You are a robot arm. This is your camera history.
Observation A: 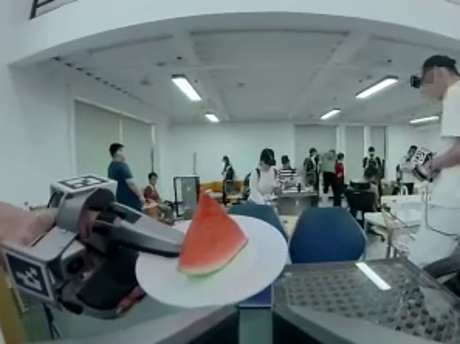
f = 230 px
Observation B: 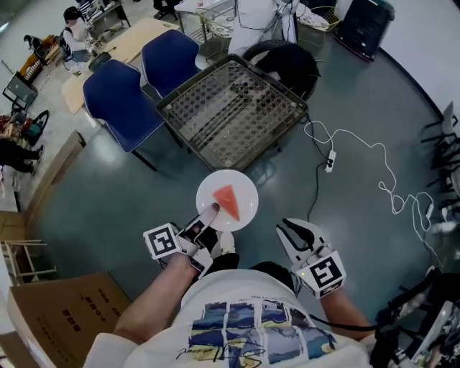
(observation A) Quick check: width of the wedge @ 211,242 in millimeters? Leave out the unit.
54
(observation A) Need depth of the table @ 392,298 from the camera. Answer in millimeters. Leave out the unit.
719
